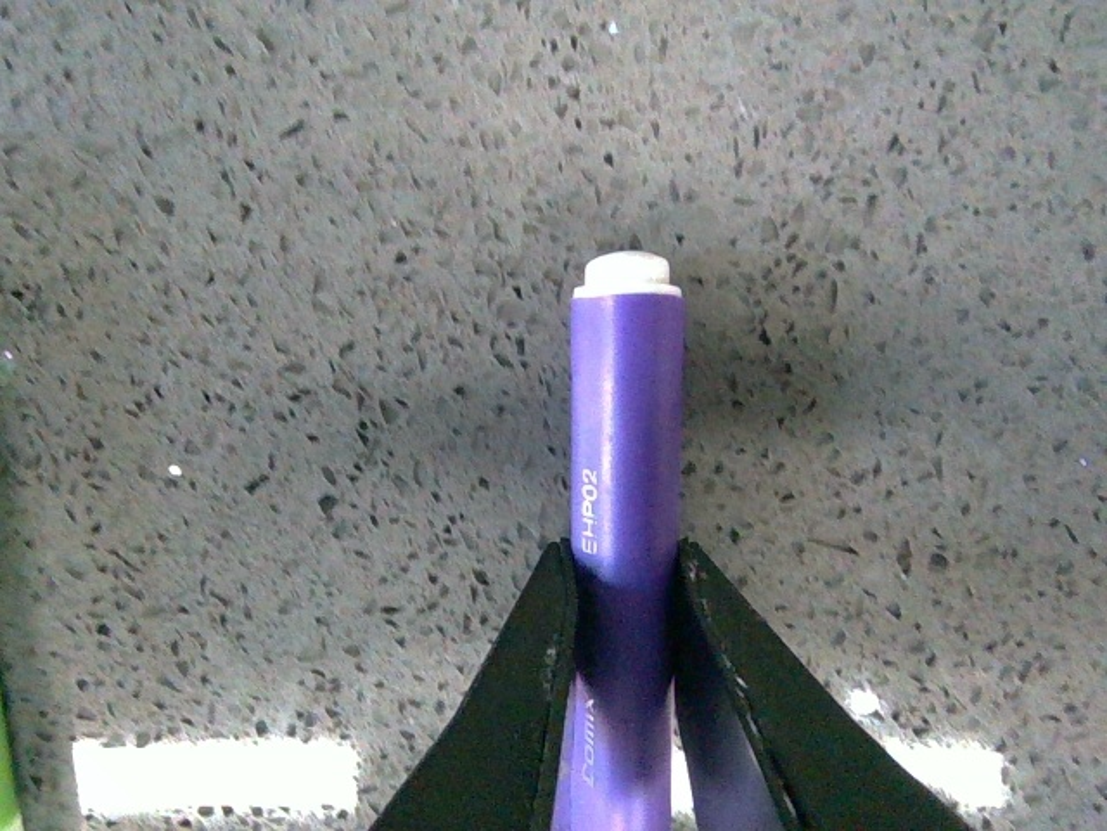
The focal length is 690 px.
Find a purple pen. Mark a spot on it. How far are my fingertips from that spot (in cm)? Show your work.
Where the fingertips would meet: at (613, 571), depth ≈ 10.2 cm
Purple pen: at (628, 312), depth ≈ 8.6 cm
Ahead = object depth - fingertip depth = 8.6 - 10.2 = -1.6 cm
Right of the fingertips ≈ 0.0 cm
Down from the fingertips ≈ -3.5 cm
Distance = √(ahead² + right² + down²) = √((-1.6)² + 0.0² + (-3.5)²) = 3.8 cm
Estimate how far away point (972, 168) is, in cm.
10.1
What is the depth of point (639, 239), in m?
0.102
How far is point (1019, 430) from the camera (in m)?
0.105
